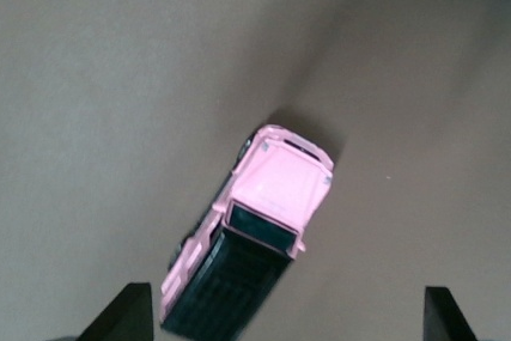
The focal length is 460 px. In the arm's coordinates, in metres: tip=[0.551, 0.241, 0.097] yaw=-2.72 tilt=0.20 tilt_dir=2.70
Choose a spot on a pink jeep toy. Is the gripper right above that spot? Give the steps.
Pink jeep toy: at (227, 265)
Where the gripper would land: (284, 242)
Gap right in the image ≈ -0.025 m
Gap up in the image ≈ -0.007 m
Image right, in the arm's axes = (cos(yaw), sin(yaw)) = (cos(-2.72), sin(-2.72)) = (-0.912, -0.409)
Image up, in the arm's axes = (-sin(yaw), cos(yaw)) = (0.409, -0.912)
Move = gap right × image right + gap up × image up = -0.025 × (-0.912, -0.409) + (-0.007) × (0.409, -0.912) = (0.020, 0.017) m
Target = tip + move = (0.551, 0.241) + (0.020, 0.017) = (0.571, 0.258) m
Distance to move = √(0.020² + 0.017²) = 0.026 m
Lined up (within 0.02 m)? 0.026 ≥ 0.02, so no
